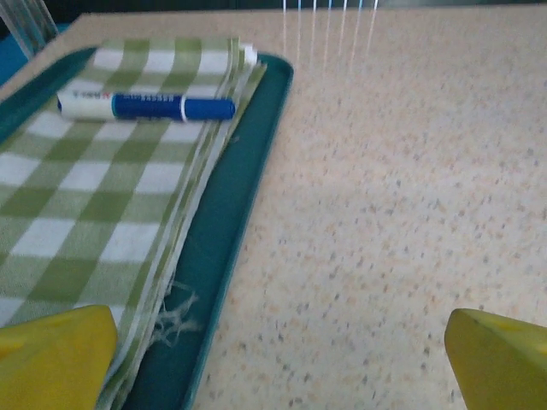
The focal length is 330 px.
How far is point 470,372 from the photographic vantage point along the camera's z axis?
83 mm

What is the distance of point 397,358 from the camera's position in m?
0.142

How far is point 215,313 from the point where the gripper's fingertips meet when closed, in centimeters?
6.2

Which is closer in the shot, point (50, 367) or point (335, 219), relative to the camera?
point (50, 367)

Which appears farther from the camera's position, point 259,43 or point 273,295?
point 259,43

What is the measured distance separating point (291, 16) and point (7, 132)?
12.39 inches

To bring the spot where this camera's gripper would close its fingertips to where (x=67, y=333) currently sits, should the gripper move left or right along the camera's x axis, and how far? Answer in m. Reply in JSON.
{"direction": "left", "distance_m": 0.049}

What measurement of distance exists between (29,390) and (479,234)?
201 millimetres

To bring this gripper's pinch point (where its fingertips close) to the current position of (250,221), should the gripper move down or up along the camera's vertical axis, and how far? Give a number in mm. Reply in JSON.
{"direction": "up", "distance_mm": 24}

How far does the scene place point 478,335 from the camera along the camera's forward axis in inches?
3.13

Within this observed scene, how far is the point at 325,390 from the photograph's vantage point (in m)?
0.135

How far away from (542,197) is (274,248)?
164mm

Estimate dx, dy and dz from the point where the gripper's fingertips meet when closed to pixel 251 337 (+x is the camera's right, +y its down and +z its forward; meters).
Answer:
(-0.011, 0.026, 0.057)

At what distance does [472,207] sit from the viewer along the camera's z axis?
19.4 centimetres

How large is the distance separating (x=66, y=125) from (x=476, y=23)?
16.55 inches

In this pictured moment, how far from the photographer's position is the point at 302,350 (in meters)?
0.145

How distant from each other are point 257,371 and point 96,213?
12.6cm

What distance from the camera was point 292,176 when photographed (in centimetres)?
21.7

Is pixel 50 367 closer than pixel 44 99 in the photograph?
Yes

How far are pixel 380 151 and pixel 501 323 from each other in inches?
6.47

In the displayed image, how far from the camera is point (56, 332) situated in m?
0.074

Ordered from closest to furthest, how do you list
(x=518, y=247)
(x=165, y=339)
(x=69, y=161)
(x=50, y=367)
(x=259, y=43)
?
(x=50, y=367)
(x=165, y=339)
(x=518, y=247)
(x=69, y=161)
(x=259, y=43)

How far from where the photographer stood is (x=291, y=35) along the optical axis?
1.176 feet

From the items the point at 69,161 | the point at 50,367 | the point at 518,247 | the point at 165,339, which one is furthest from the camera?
the point at 69,161

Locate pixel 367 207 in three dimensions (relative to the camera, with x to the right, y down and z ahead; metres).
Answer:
(0.056, 0.002, 0.197)

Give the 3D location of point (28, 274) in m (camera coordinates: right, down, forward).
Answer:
(-0.123, 0.035, 0.165)

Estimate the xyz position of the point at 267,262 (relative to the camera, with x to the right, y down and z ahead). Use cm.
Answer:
(-0.3, 3.1, 17.5)
